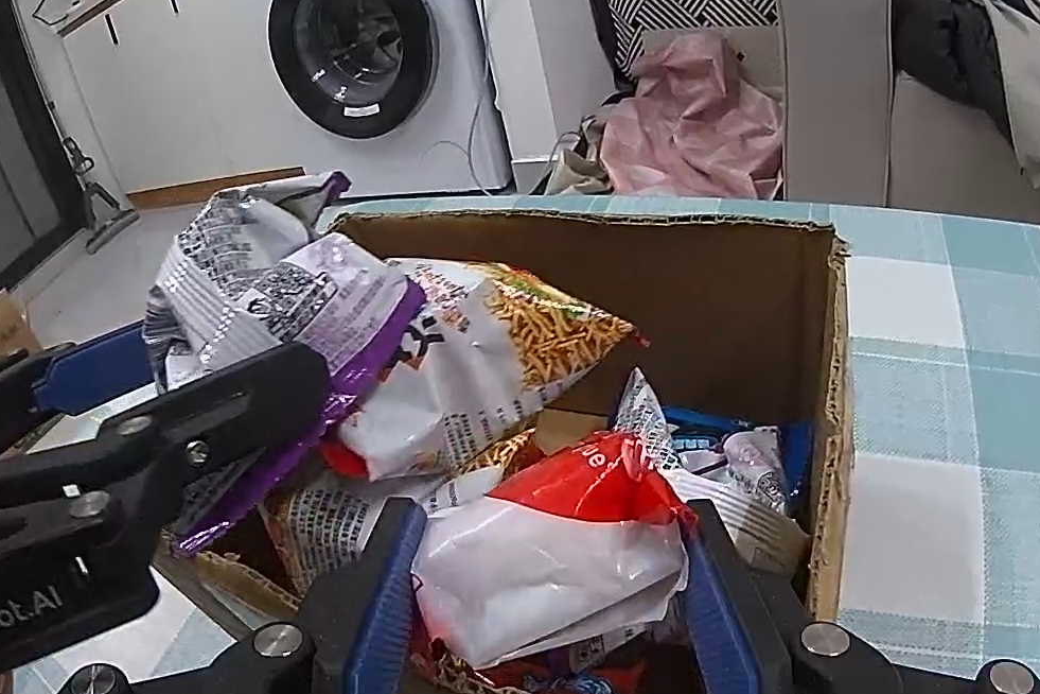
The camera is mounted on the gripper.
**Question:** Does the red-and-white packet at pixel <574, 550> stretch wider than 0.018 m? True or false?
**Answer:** true

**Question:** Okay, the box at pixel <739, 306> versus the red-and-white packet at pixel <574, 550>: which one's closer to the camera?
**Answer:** red-and-white packet

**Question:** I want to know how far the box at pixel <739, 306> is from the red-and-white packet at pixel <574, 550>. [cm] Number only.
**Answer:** 14

